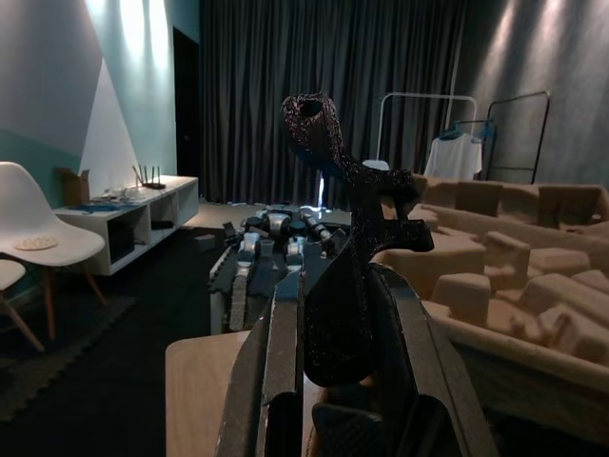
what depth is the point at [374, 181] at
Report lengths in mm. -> 115mm
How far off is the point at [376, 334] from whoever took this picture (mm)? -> 90mm
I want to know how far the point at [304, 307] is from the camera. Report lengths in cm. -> 9.6cm
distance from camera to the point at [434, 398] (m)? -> 0.067m
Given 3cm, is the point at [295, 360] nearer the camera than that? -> no
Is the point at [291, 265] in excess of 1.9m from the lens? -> no
